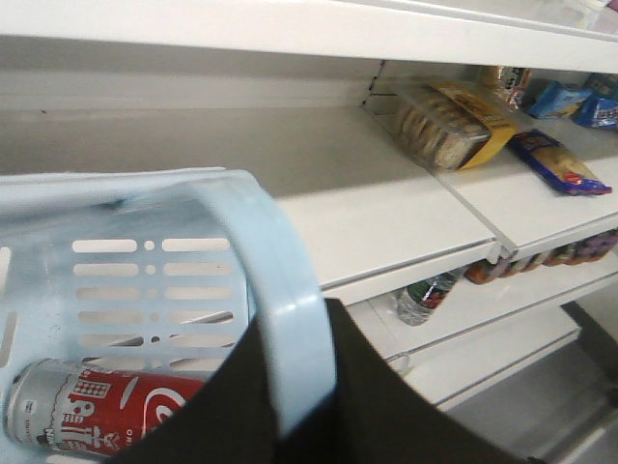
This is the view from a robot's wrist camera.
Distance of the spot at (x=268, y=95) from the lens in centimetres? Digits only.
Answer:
75.0
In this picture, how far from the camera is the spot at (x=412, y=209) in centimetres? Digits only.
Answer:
67.2
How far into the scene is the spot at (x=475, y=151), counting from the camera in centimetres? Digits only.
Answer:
75.9
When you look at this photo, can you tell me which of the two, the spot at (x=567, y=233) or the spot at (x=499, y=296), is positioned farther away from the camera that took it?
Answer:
spot at (x=499, y=296)
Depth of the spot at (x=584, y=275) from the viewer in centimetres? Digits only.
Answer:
123.0
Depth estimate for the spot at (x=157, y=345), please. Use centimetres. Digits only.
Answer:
31.5
